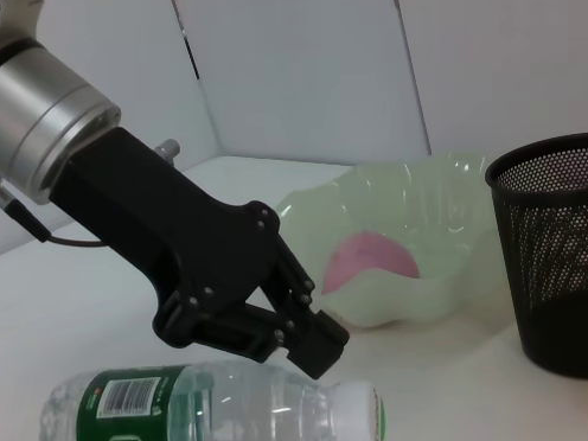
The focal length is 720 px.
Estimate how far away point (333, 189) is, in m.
0.588
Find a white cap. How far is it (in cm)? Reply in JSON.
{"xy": [363, 416], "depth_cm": 32.2}
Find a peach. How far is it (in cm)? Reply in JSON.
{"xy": [369, 259], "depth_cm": 46.6}
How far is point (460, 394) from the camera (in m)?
0.381
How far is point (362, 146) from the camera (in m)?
0.792
